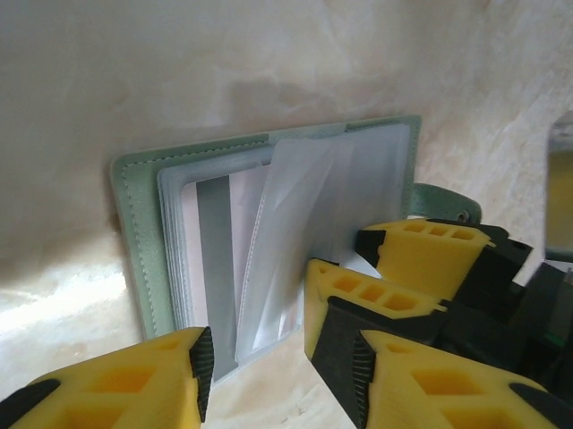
For the next grasp on the card holder at x=134, y=223, shift left or shift right?
Options: right | left
=> left
how much further does the gripper need to advance to be level with the card holder at x=134, y=223
Options: 59 mm | 30 mm
=> 30 mm
wrist camera vertical offset from the gripper's centerline to the card holder at x=134, y=223
Options: down 21 mm | up 21 mm
=> up 21 mm
